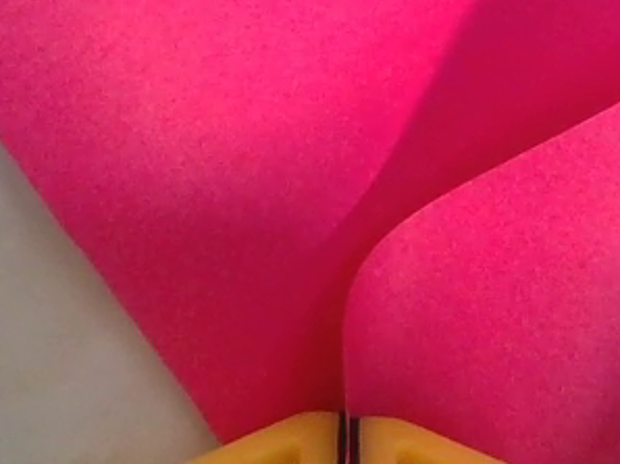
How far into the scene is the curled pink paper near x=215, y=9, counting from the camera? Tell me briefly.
Roughly 8.1cm from the viewpoint.
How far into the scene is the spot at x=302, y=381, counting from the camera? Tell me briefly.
Roughly 9.5cm from the viewpoint.
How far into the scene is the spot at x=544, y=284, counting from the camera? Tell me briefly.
Roughly 11.0cm from the viewpoint.
